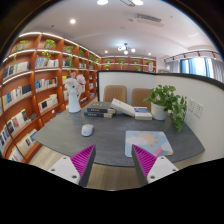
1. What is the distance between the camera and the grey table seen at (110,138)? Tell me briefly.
Its depth is about 0.464 m.
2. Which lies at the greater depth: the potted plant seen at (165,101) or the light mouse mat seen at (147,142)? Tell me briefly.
The potted plant, I'd say.
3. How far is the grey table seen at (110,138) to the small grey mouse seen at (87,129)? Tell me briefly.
Roughly 0.141 m.
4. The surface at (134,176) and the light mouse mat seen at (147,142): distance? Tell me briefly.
0.765 m
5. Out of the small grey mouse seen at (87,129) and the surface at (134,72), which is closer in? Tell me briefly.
I'd say the small grey mouse seen at (87,129).
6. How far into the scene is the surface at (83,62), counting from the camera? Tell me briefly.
Roughly 2.693 m from the viewpoint.
